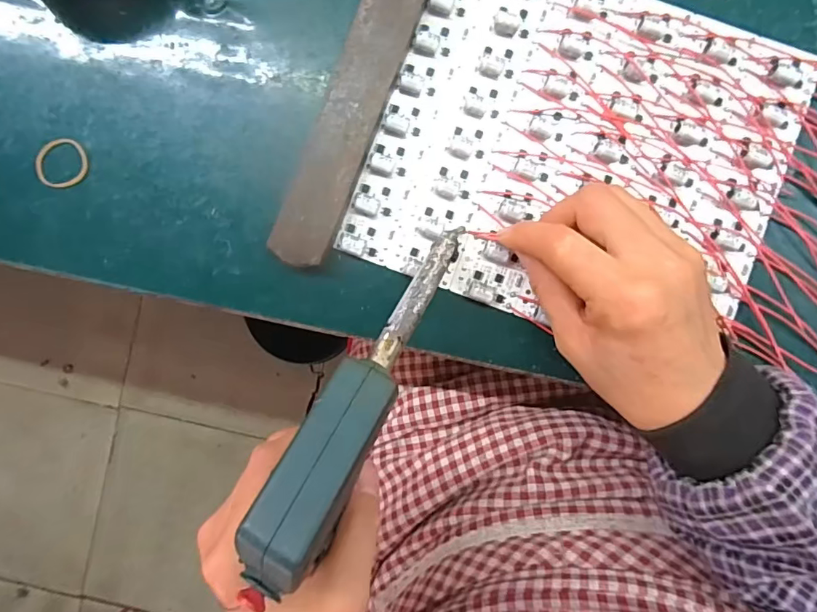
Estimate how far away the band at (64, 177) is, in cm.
29.9
